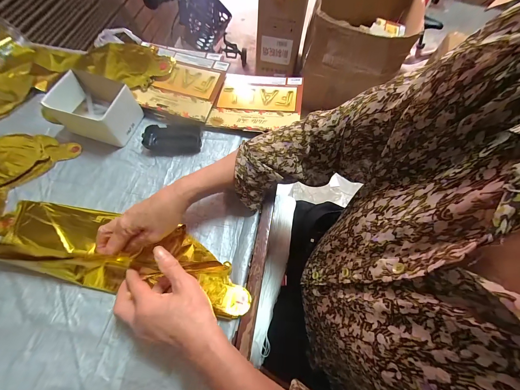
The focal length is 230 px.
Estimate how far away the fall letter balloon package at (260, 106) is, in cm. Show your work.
Endpoints: (209, 112), (300, 117)
True size ≈ 19.5 cm
Apparent size = √((300 - 209)² + (117 - 112)²) = 91 px
Distance = focal length · true size / apparent size = 230 · 19.5 / 91 = 49.3 cm
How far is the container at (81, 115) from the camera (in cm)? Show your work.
Endpoints: (46, 93), (139, 124)
True size ≈ 18.9 cm
Apparent size = √((139 - 46)² + (124 - 93)²) = 98 px
Distance = focal length · true size / apparent size = 230 · 18.9 / 98 = 44.4 cm
